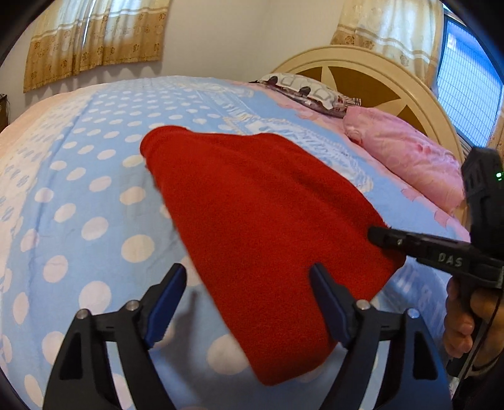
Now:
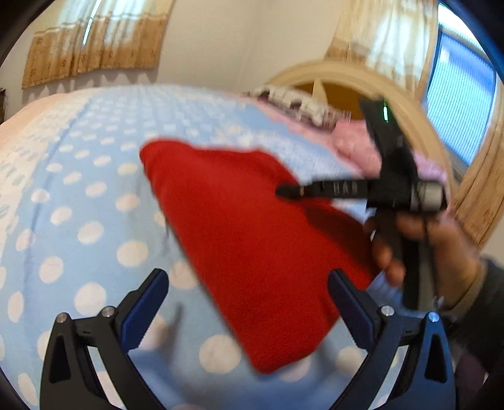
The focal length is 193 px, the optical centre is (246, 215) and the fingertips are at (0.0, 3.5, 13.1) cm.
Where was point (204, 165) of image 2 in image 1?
[208, 153]
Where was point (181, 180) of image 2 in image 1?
[184, 170]
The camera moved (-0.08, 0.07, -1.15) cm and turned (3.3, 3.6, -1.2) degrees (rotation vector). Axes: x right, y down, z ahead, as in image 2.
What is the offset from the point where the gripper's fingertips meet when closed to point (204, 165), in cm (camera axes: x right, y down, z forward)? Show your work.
In image 1: (208, 153)
Lens distortion: small
Corrected for the turn = (208, 153) rotated by (-3.3, -3.6, 1.2) degrees = (197, 163)
Shift in x = 197 - 204 = -7 px, too small to triangulate
Depth: about 21.1 cm
Right of the camera: about -4.8 cm
Down from the camera: about -5.6 cm
From the fingertips = (right, down, depth) - fingertips = (-4.8, -5.6, 21.1) - (0.0, 3.5, 13.1) = (-4.8, -9.1, 8.0) cm
If I closed now, would that point be between the fingertips? no
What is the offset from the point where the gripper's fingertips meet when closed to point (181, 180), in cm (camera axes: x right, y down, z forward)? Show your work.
In image 1: (184, 170)
Lens distortion: small
Corrected for the turn = (184, 170) rotated by (-3.3, -3.6, 1.2) degrees = (172, 179)
Shift in x = 172 - 181 = -9 px, too small to triangulate
Depth: about 17.9 cm
Right of the camera: about -6.3 cm
Down from the camera: about -3.4 cm
From the fingertips = (right, down, depth) - fingertips = (-6.3, -3.4, 17.9) - (0.0, 3.5, 13.1) = (-6.3, -6.9, 4.8) cm
If I closed now, would that point be between the fingertips? no
